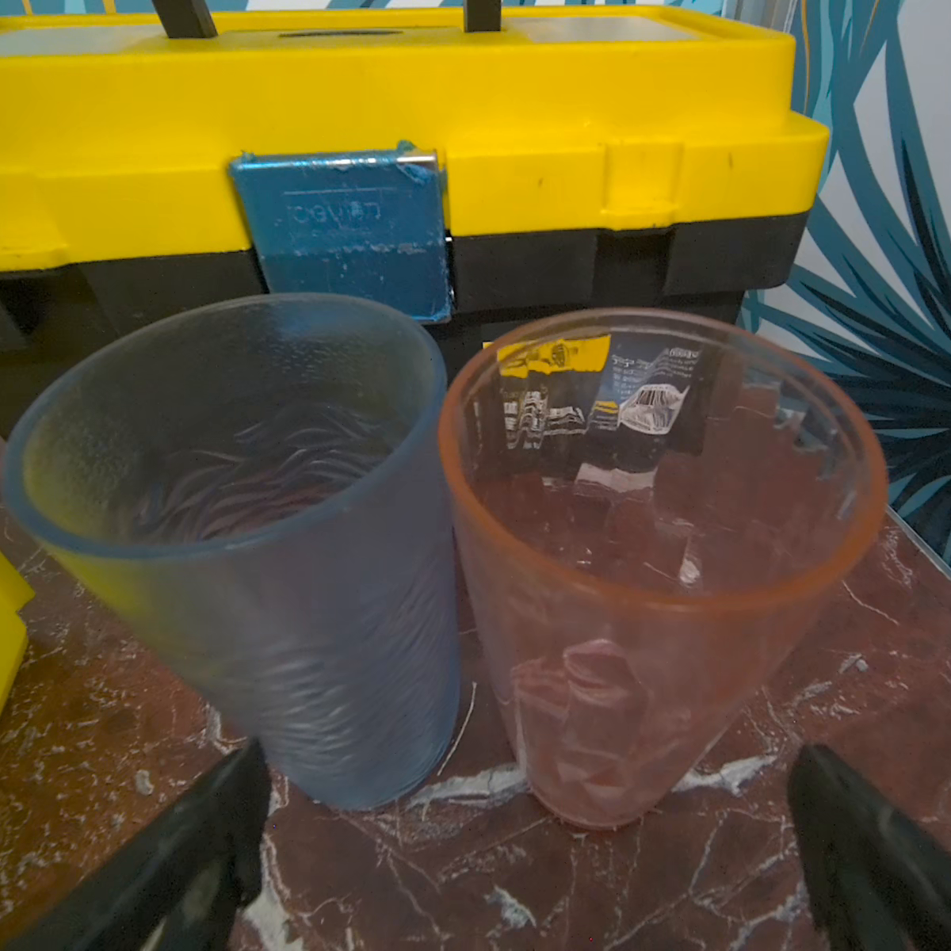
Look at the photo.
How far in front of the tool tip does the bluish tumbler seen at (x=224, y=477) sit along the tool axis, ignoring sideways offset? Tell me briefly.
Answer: 78 mm ahead.
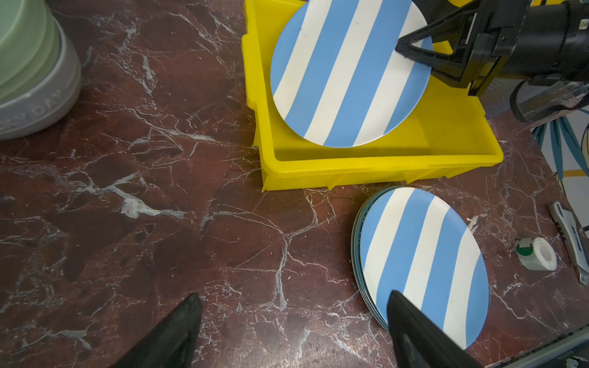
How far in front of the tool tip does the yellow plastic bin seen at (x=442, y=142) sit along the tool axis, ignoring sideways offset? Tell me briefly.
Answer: 312 mm ahead.
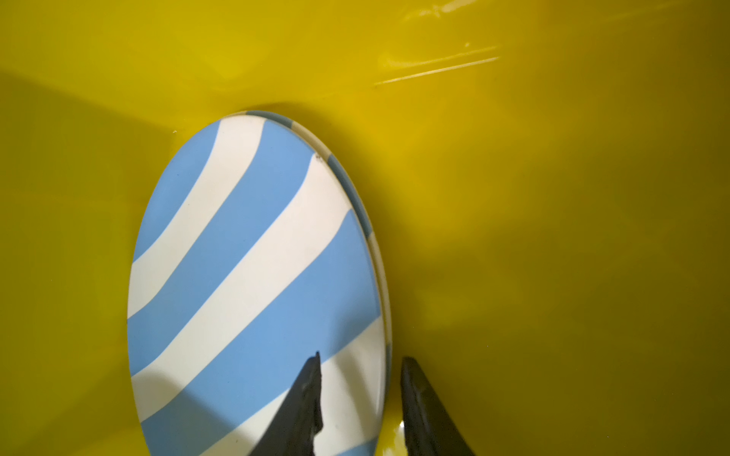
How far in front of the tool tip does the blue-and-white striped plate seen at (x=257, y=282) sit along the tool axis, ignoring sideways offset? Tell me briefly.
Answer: 45 mm ahead.
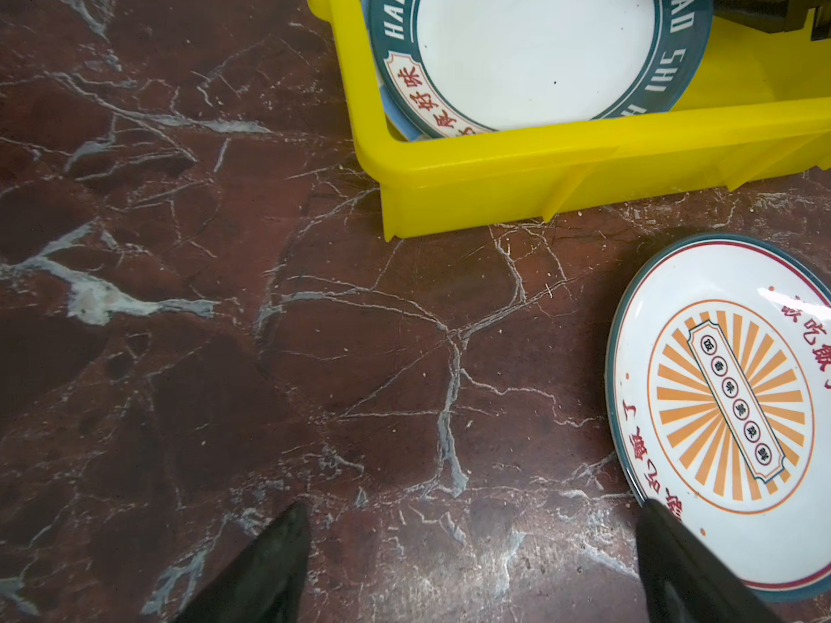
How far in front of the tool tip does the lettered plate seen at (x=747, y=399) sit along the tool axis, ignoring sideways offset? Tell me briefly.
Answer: 135 mm ahead.
